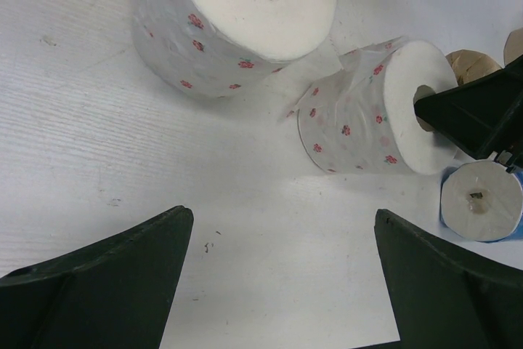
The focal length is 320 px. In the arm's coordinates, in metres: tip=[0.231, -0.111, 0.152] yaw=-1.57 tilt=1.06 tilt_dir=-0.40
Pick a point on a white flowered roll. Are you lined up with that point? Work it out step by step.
White flowered roll: pixel (213, 43)
Spot straight below the gripper: (192, 203)
Error right in the picture ~ -0.020 m, after correcting for the viewing angle (in raw pixels, the point is right of the landing spot)
Error up in the picture ~ 0.094 m
Picture right, in the arm's axes = (cos(yaw), sin(yaw)) = (cos(-1.57), sin(-1.57)) = (0.001, -1.000)
Picture up, in the arm's axes = (-sin(yaw), cos(yaw)) = (1.000, 0.001)
Move = error right * picture right + error up * picture up = -0.020 * (0.001, -1.000) + 0.094 * (1.000, 0.001) = (0.094, 0.020) m
New position = tip + move = (0.231, -0.111) + (0.094, 0.020) = (0.325, -0.091) m
Distance to move = sqrt(0.094**2 + 0.020**2) = 0.096 m
Lined up (within 0.02 m)? 0.096 >= 0.02, so no
